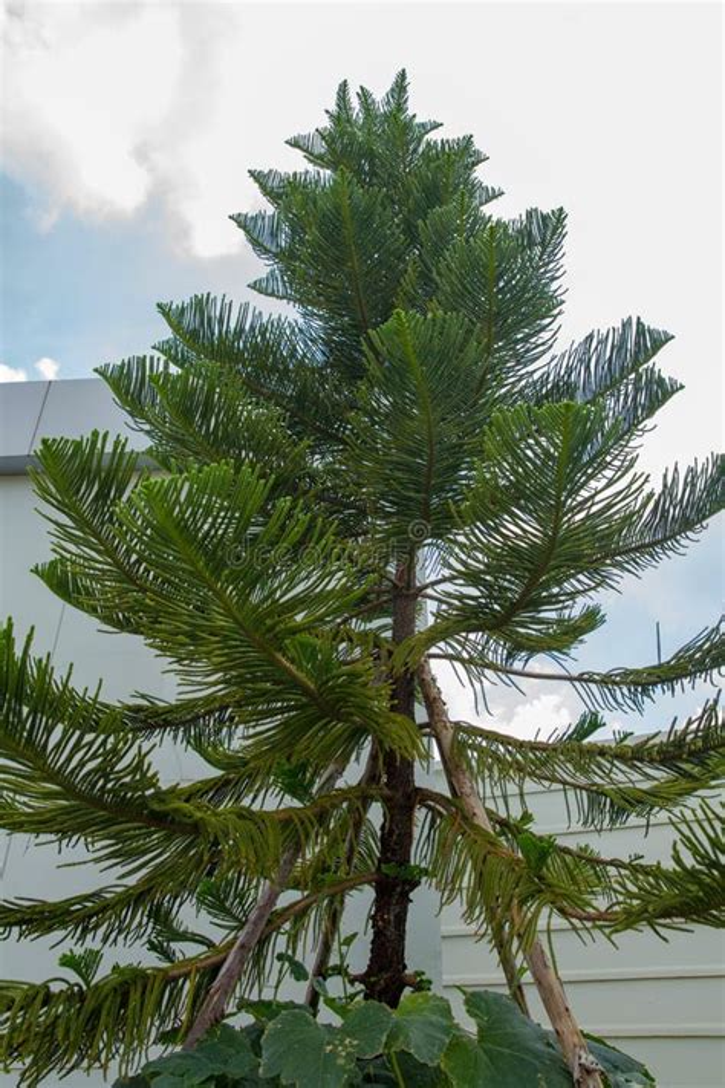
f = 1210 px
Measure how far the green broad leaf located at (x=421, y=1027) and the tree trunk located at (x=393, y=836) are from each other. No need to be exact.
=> 1.0 m
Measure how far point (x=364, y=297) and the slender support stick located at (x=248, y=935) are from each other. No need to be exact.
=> 3.1 m
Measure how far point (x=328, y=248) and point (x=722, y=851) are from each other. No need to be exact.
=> 3.4 m
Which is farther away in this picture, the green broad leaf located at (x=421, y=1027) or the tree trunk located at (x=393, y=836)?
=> The tree trunk
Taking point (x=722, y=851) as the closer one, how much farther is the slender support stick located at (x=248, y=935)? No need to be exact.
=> 0.9 m
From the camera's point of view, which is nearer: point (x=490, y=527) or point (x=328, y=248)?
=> Point (x=490, y=527)
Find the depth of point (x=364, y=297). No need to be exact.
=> 6.0 m
